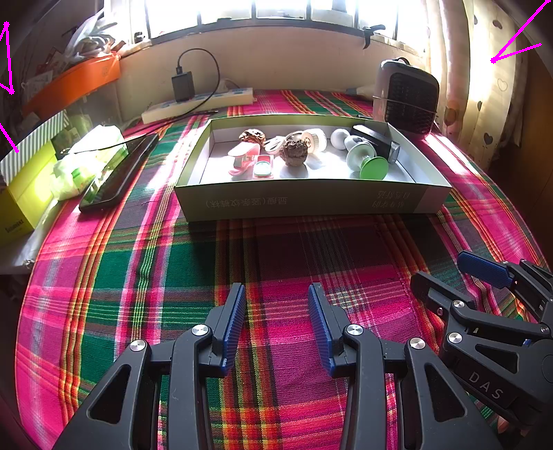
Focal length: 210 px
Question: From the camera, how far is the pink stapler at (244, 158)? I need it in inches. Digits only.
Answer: 7.4

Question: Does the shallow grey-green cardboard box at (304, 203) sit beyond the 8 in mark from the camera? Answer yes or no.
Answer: No.

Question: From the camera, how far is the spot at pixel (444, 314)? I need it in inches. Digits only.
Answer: 3.4

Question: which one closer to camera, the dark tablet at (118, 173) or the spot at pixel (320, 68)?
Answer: dark tablet at (118, 173)

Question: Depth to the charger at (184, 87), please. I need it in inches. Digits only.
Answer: 13.4

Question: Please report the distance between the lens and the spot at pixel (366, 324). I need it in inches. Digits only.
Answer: 4.4

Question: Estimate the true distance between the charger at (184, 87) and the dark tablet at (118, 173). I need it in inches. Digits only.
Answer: 9.9

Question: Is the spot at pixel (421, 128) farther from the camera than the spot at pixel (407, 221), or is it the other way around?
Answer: spot at pixel (421, 128)

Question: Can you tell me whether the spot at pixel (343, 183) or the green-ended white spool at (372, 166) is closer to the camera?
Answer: spot at pixel (343, 183)

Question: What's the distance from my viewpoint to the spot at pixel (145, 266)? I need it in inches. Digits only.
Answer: 5.5

